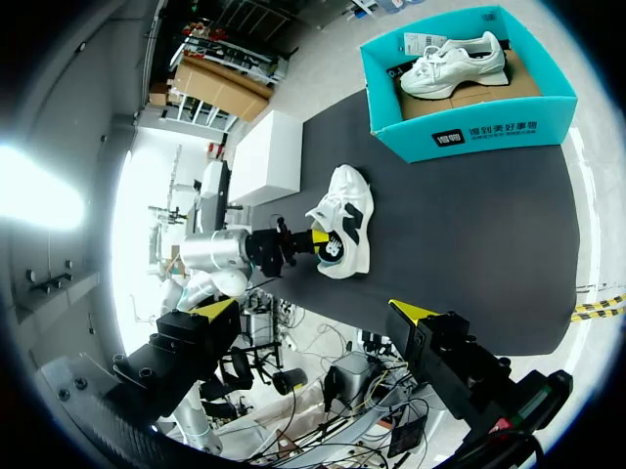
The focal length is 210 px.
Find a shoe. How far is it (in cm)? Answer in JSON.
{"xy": [344, 210], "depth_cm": 46.7}
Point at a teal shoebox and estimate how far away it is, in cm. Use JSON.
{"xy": [414, 136], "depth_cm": 30.8}
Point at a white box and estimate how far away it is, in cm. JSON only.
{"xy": [268, 155], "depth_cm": 64.5}
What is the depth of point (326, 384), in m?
0.903
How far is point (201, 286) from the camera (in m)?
0.519
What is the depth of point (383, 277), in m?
0.460
